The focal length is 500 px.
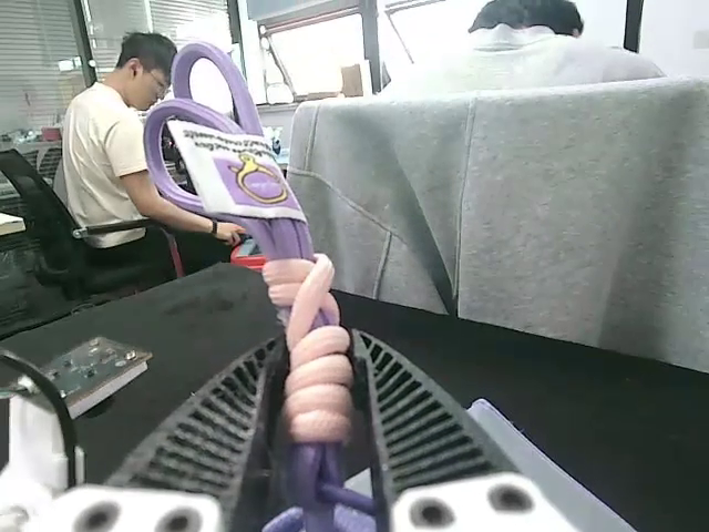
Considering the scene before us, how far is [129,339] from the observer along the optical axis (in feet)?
1.752

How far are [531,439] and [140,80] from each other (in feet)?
4.846

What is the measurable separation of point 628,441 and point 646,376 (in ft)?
0.277

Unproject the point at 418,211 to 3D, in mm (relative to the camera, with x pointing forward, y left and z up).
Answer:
(549, -76, 50)

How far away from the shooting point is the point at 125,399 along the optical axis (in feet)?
1.392

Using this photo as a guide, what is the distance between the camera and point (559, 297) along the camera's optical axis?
481mm

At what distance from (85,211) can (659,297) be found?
1.467 metres

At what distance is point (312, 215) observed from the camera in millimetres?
641

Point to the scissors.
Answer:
(227, 144)

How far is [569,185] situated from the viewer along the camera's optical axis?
1.470ft

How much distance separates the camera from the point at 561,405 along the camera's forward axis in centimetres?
36.5

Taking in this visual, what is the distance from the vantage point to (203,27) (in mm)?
3114

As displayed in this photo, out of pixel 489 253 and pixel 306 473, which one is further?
pixel 489 253

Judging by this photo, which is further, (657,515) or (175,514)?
(657,515)

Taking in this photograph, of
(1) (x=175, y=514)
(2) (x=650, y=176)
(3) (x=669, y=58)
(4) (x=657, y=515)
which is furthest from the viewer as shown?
(3) (x=669, y=58)

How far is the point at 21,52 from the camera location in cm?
291.3

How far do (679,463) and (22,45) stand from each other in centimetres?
360.0

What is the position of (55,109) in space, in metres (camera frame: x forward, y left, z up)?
(3.070, 1.777, 0.900)
